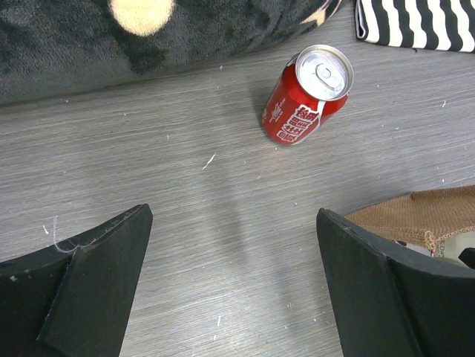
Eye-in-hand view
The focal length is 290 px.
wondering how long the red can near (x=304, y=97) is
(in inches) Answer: 4.6 in.
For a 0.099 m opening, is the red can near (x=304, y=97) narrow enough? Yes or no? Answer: Yes.
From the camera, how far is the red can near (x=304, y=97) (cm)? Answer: 25.3 cm.
